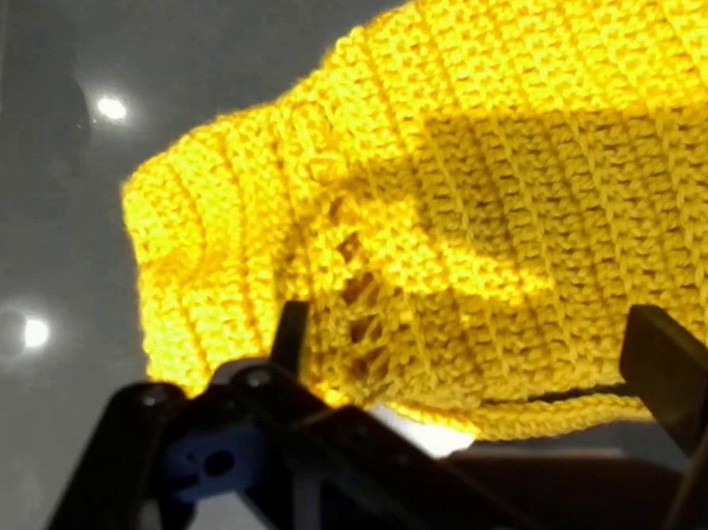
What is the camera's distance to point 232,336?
214 mm

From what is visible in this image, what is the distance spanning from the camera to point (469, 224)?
0.210m

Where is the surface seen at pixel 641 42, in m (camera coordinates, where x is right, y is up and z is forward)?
(0.103, 0.080, 0.206)

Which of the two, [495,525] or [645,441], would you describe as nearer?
[495,525]

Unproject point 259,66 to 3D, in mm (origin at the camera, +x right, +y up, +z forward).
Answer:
(-45, 94, 276)

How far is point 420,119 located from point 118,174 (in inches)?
6.23

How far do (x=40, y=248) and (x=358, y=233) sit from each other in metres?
0.179

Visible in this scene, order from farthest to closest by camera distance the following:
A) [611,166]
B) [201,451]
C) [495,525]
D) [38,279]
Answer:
[38,279]
[611,166]
[201,451]
[495,525]

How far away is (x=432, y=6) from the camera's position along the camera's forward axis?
0.224m

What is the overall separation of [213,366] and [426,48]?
0.144 m

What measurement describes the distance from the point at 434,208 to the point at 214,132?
0.100m

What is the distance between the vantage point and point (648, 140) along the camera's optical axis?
20.2 cm

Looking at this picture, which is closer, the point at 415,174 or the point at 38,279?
the point at 415,174

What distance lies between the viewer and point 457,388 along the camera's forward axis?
207 mm

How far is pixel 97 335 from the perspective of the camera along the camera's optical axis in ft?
0.935

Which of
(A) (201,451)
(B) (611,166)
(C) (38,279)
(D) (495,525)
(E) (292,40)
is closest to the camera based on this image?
(D) (495,525)

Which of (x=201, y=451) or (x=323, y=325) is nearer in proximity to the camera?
(x=201, y=451)

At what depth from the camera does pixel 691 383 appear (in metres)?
0.128

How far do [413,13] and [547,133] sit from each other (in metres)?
0.070

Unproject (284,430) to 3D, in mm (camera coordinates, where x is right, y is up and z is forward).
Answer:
(-11, -27, 96)

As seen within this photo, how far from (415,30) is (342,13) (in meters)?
0.059

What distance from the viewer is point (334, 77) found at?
22.9cm

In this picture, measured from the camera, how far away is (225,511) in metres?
0.259
